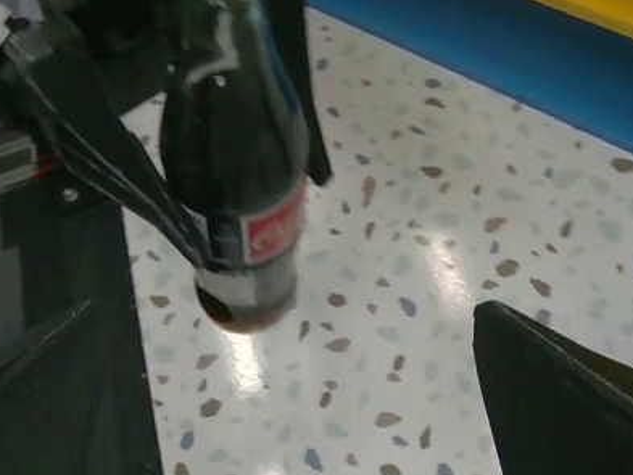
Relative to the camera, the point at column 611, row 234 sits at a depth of 53.0 cm.
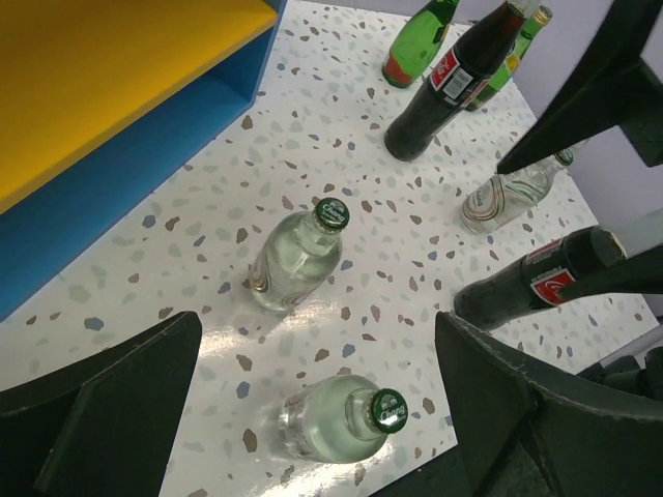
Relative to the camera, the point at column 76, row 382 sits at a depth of 8.2 cm.
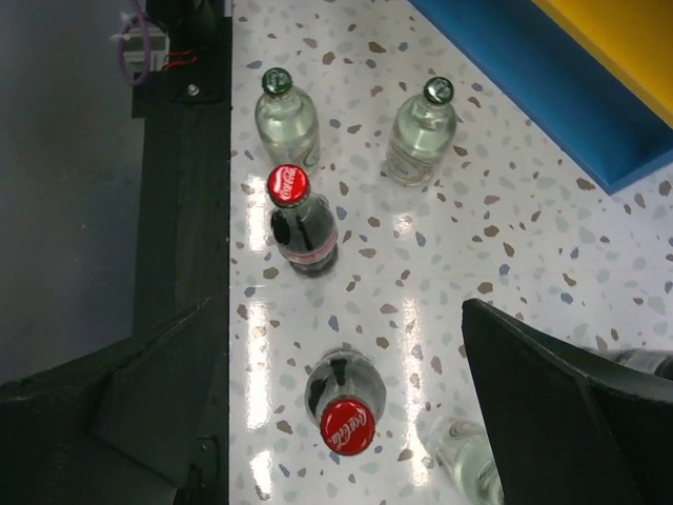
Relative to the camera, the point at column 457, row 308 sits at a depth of 49.2 cm.
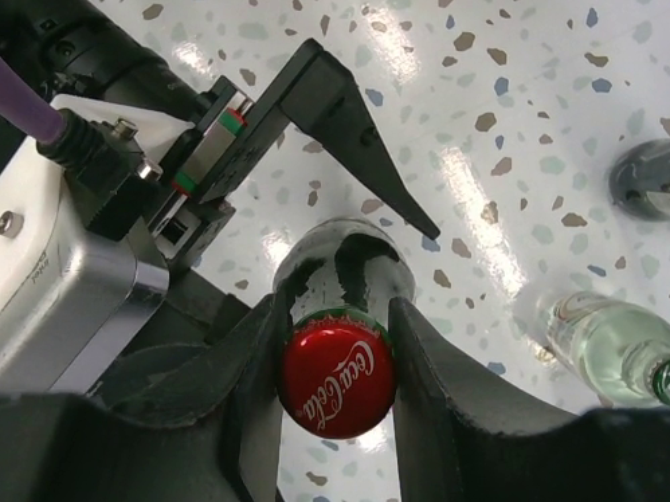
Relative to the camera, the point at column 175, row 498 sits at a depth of 3.1 cm.
